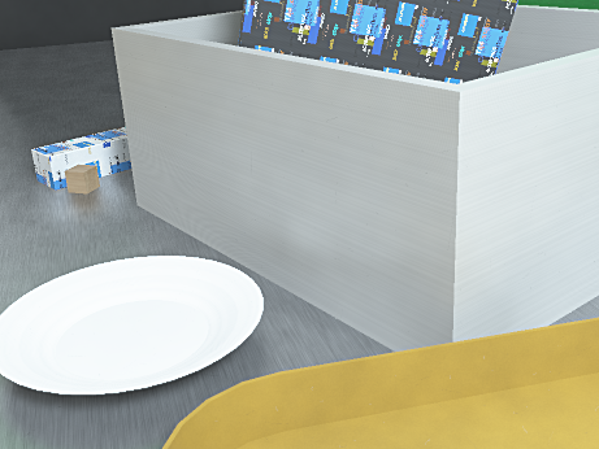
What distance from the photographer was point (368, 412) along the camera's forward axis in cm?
39.3

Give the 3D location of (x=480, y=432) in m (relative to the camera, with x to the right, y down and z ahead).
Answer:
(0.093, 0.107, 0.375)

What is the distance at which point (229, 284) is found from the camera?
0.514 metres

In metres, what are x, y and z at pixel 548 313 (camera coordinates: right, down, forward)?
(0.160, 0.057, 0.468)

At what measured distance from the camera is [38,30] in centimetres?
172.0

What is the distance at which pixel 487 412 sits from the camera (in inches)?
15.37

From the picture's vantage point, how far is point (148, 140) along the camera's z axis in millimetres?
653

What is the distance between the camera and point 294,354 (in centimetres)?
45.7

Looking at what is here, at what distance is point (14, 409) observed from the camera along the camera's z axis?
0.421 meters

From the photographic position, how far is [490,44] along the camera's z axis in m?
0.575

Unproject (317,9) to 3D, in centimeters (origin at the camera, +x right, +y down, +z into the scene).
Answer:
(1.4, -16.3, 55.2)

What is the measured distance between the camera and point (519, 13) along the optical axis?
64.6 centimetres
